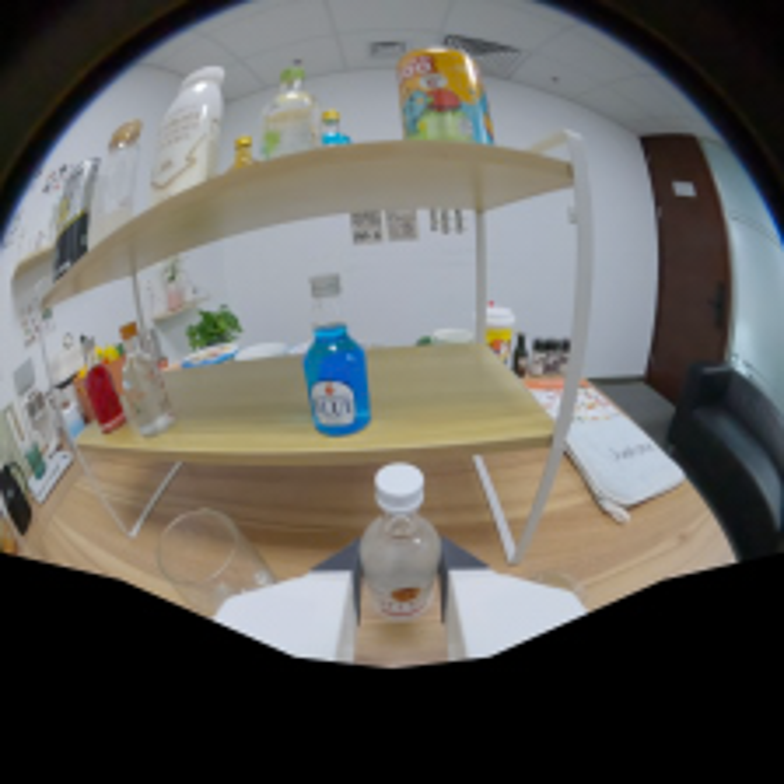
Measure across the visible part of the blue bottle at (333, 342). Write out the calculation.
True span ≈ 9.6 cm
Edge pixels: (327, 278), (342, 435)
Span in pixels = √((342 - 327)² + (435 - 278)²) = 158 px
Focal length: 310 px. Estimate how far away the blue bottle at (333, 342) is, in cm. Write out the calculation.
Distance from the camera = focal length · true span / span in pixels = 310 · 9.6 / 158 = 18.8 cm
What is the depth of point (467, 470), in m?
0.388
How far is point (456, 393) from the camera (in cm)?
24.1
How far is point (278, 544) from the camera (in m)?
0.290
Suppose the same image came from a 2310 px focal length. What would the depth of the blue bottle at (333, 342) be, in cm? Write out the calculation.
Distance from the camera = focal length · true span / span in pixels = 2310 · 9.6 / 158 = 140.4 cm
